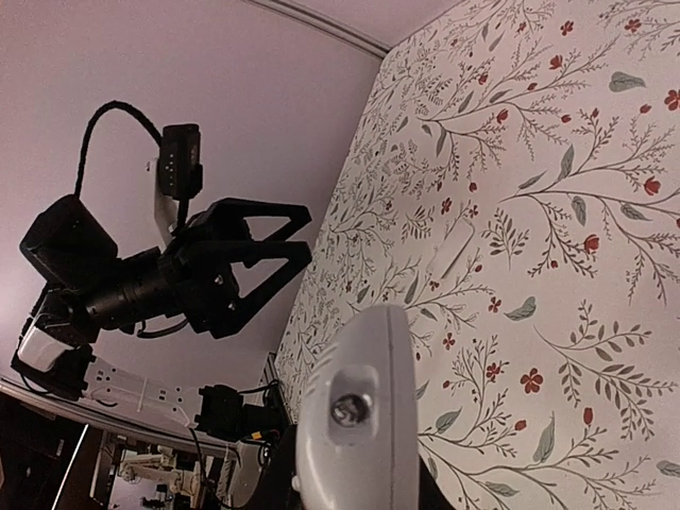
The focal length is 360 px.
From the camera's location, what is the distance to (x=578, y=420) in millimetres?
158

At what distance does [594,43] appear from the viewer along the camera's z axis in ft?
0.67

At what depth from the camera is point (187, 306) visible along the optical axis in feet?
0.77

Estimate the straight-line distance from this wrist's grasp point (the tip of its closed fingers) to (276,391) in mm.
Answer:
612

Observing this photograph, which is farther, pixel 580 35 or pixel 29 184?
pixel 29 184

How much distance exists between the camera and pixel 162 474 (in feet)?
3.73

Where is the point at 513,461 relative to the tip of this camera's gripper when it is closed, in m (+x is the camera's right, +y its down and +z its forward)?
(0.108, 0.079, 0.093)

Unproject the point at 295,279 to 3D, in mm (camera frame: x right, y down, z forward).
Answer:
(-98, 56, 775)

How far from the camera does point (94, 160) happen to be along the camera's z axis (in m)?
0.60

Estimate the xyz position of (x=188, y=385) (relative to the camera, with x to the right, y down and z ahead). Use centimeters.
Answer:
(-35.6, 30.5, 75.6)

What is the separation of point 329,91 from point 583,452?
75.7 cm

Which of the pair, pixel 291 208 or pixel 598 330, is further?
pixel 291 208

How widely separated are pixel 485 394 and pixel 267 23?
0.78 metres

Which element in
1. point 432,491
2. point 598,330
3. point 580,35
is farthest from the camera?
point 580,35

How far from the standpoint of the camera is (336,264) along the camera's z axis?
58.2 centimetres

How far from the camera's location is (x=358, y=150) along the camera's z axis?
651mm

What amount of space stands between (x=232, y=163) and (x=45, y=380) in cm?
52.7

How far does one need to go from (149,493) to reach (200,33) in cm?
412.2

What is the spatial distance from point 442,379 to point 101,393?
0.49 m

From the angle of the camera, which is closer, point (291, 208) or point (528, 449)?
point (528, 449)

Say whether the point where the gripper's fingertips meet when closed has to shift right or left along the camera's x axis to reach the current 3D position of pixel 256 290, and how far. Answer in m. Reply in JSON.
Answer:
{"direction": "left", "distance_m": 0.059}

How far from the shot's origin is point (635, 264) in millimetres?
155

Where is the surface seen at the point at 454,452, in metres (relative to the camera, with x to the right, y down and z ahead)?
(0.084, 0.148, 0.234)

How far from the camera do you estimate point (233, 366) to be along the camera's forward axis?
0.78m

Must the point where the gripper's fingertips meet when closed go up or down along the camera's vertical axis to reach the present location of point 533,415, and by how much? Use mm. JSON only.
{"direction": "down", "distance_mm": 48}

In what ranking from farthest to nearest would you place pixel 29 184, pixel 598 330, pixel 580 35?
pixel 29 184 > pixel 580 35 > pixel 598 330

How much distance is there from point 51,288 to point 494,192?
0.40 metres
